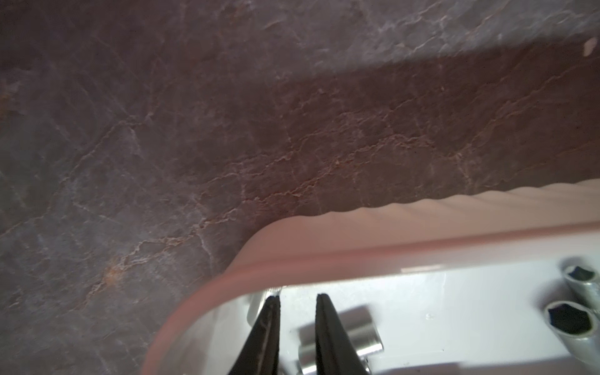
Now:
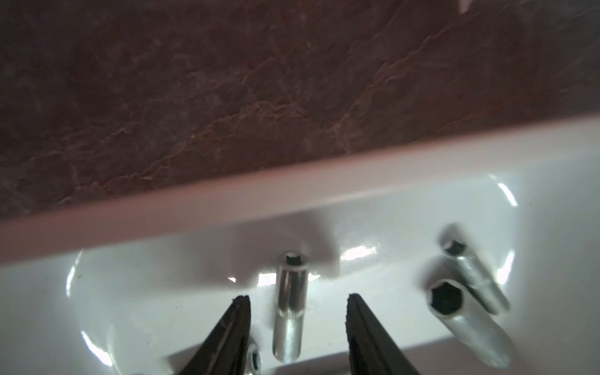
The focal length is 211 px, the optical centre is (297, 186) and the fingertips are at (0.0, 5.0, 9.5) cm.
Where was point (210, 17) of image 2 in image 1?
[364, 70]
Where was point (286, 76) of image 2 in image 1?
[420, 113]
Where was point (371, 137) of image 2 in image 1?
[488, 164]
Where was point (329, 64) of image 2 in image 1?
[458, 103]
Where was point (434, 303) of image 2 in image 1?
[554, 322]
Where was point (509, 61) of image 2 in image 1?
out of view
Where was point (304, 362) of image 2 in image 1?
[418, 365]
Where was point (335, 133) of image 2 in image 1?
[457, 160]
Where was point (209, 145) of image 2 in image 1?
[349, 169]
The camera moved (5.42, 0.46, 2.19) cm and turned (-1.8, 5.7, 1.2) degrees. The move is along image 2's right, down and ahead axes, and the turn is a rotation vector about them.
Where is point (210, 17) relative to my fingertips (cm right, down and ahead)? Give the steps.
Same point in image 1: (364, 70)
Lens distortion: small
Without the rotation = (364, 70) rotated by (1.8, -5.7, -1.2) degrees = (340, 63)
Parallax in x = 340 - 210 = 130 px
Pixels from centre = 340 - 297 = 43 px
Depth = (focal length · move right - pixels from centre · move ahead) / parallax = (211 · 5.42 - 43 · 2.19) / 130 = (1143.62 - 94.17) / 130 = 1049.45 / 130 = 8.1 cm
Right of the camera ≈ -3.4 cm
Down from the camera ≈ -6.0 cm
From the fingertips = (right, down, depth) - fingertips = (-3.4, -6.0, 8.1) - (0.0, 5.0, 9.5) = (-3.4, -11.0, -1.4) cm
Between the fingers? no
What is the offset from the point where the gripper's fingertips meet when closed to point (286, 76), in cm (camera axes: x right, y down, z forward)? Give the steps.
Same point in image 1: (420, 113)
Lens distortion: small
Without the rotation = (420, 113) rotated by (1.8, -5.7, -1.2) degrees = (393, 107)
Parallax in x = 393 - 286 = 107 px
Pixels from centre = 393 - 297 = 96 px
Depth = (focal length · move right - pixels from centre · move ahead) / parallax = (211 · 5.42 - 96 · 2.19) / 107 = (1143.62 - 210.24) / 107 = 933.38 / 107 = 8.7 cm
Right of the camera ≈ -0.5 cm
Down from the camera ≈ -4.2 cm
From the fingertips = (right, down, depth) - fingertips = (-0.5, -4.2, 8.7) - (0.0, 5.0, 9.5) = (-0.5, -9.2, -0.8) cm
Between the fingers? no
